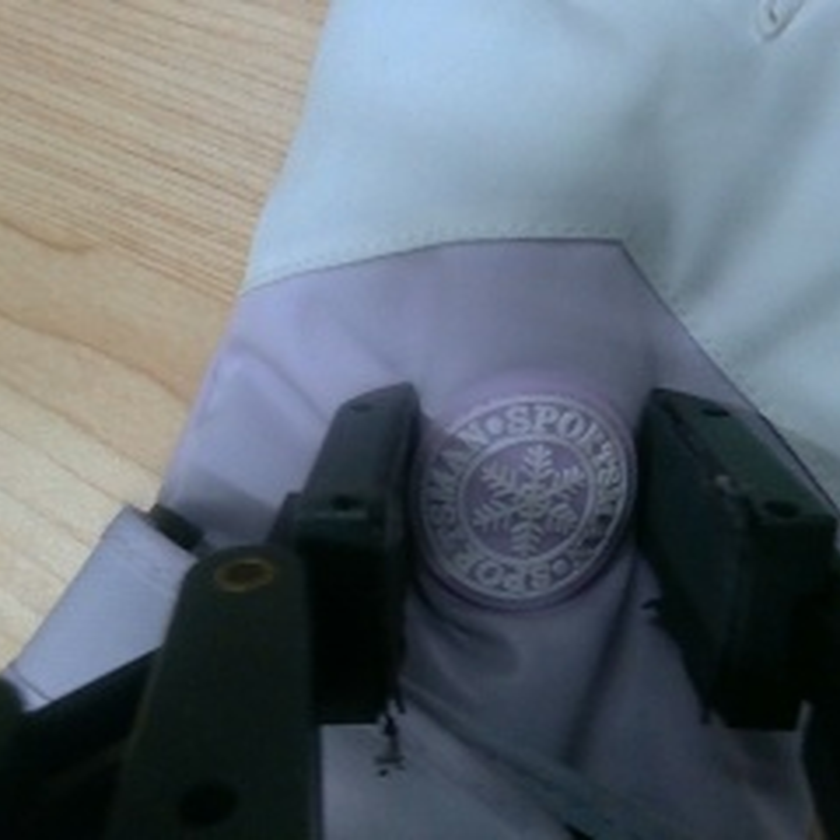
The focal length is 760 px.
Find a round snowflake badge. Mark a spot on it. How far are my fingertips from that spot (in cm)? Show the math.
Where the fingertips would meet: at (514, 463), depth ~ 11.2 cm
Round snowflake badge: at (523, 484), depth ~ 9.0 cm
Forward = object depth - fingertip depth = 9.0 - 11.2 = -2.2 cm
Right of the fingertips ~ -0.1 cm
Down from the fingertips ~ 0.1 cm
Straight-line distance = sqrt(forward**2 + right**2 + down**2) = sqrt((-2.2)**2 + (-0.1)**2 + 0.1**2) = 2.2 cm
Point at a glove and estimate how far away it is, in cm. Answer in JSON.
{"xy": [750, 201], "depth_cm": 10.2}
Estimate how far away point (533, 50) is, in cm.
12.0
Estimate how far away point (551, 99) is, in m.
0.120
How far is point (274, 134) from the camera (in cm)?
13.7
